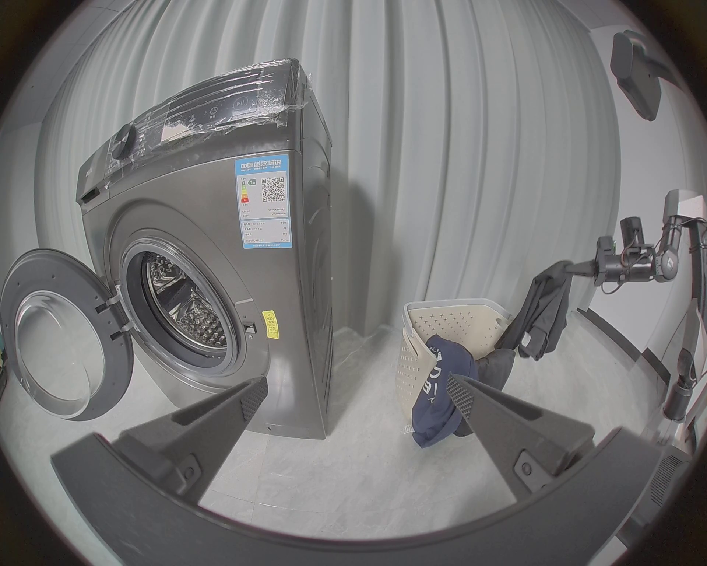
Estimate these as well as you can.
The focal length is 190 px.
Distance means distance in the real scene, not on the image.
(1) what is distance between the spot at [372, 187] and the spot at [313, 116]
Roughly is fine.
Solution: 19 inches
(2) Is it the case that the spot at [301, 111] lies farther from the camera than the spot at [313, 116]?
Solution: no
(3) I need to know which of the spot at [233, 235] and the spot at [372, 187] is farther from the camera.
Solution: the spot at [372, 187]
(4) What's the z-distance of the spot at [388, 308] from the camera? Roughly is fine.
Solution: 39 inches
(5) I want to know how far the spot at [233, 235] is from the spot at [331, 116]. Roughly is fine.
Solution: 25 inches
(6) How far off is the spot at [331, 116] from whoever took this picture? Roughly is fine.
Solution: 22 inches
